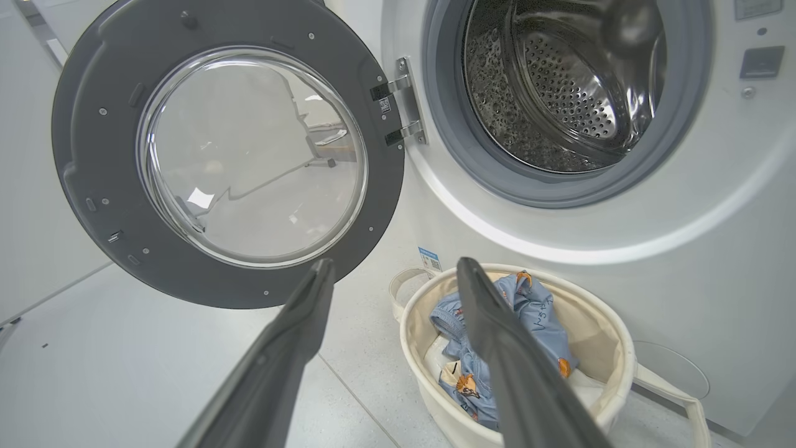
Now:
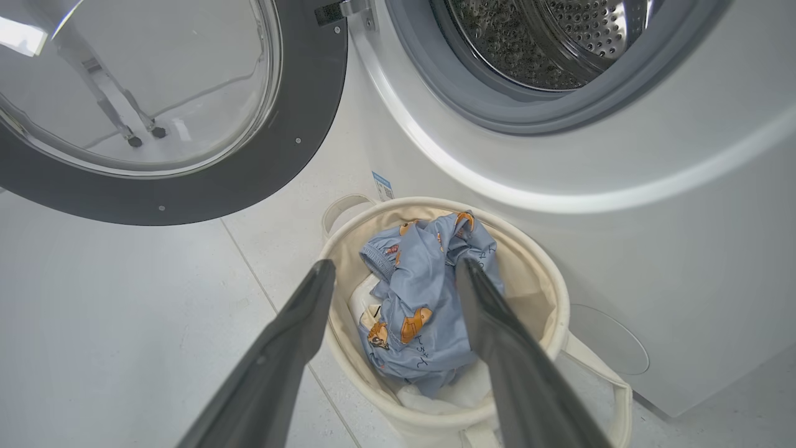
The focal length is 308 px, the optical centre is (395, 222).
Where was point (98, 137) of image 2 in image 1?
[229, 240]
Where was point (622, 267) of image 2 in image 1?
[664, 301]
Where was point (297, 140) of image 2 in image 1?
[370, 229]
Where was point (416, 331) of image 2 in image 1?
hidden
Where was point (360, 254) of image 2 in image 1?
[432, 317]
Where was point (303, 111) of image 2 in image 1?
[375, 206]
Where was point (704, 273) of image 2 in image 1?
[728, 294]
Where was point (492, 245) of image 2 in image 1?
[549, 297]
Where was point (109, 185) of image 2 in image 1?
[230, 278]
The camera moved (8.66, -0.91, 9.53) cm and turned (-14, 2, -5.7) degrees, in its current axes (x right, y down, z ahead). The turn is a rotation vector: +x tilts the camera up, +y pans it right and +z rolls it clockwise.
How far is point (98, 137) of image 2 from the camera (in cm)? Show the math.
In image 1: (229, 240)
Lens distortion: too large to triangulate
Depth by eye ≈ 35.1 cm
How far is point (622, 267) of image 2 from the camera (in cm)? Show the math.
In image 1: (664, 301)
Lens distortion: too large to triangulate
Depth by eye ≈ 30.1 cm
